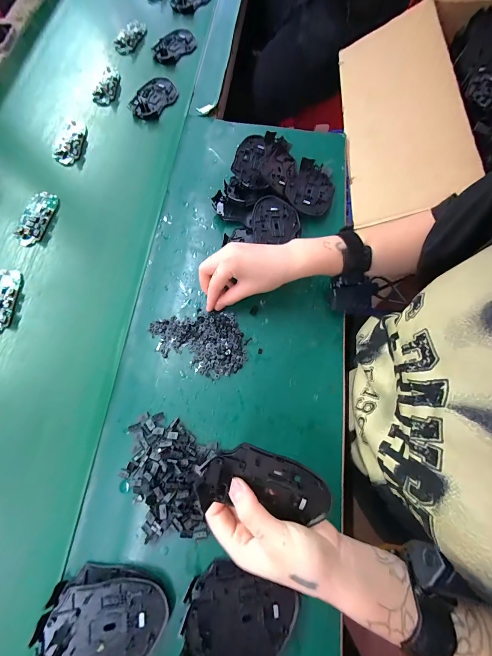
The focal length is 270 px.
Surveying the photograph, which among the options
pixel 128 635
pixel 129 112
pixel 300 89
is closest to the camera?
pixel 128 635

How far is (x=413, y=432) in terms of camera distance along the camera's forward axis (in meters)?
0.242

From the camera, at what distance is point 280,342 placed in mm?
378

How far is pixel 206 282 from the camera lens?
36.9 centimetres

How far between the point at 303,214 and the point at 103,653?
1.843ft

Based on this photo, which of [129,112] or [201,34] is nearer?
[129,112]

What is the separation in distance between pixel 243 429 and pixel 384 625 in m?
0.202

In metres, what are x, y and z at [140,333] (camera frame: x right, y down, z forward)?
(-0.147, 0.008, 0.378)

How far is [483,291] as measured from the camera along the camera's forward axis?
0.199m

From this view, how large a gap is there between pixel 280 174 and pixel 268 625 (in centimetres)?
58.2

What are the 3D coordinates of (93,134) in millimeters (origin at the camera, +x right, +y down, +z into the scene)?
(-283, -357, 505)

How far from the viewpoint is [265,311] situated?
394 millimetres

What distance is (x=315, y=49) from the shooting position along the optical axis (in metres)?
0.911

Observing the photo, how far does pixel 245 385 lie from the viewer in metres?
0.359

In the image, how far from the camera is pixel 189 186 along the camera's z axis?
1.492ft

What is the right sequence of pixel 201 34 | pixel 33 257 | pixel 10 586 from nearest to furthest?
pixel 10 586
pixel 33 257
pixel 201 34

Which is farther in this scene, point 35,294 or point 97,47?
point 97,47

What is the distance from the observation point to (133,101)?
525 millimetres

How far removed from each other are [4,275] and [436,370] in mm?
561

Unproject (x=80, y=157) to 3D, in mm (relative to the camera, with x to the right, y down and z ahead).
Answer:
(-295, -304, 487)

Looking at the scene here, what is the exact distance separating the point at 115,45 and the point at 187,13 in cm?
18.1

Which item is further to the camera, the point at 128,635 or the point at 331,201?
the point at 331,201

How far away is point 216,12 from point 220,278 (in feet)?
2.354
